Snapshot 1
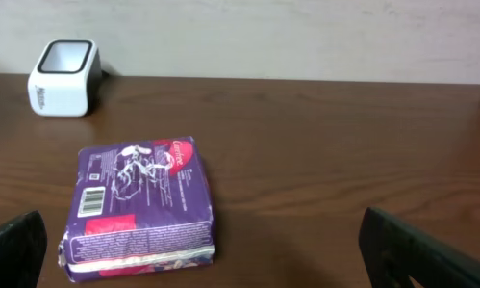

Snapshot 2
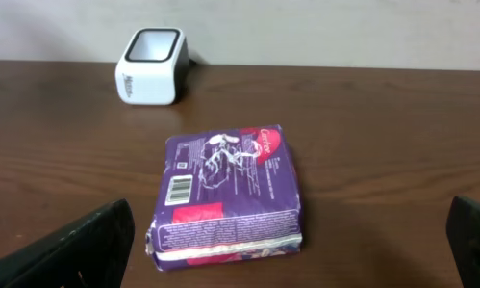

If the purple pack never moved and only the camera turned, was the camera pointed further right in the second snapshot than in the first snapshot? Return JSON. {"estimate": "no"}
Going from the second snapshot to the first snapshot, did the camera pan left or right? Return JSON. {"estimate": "right"}
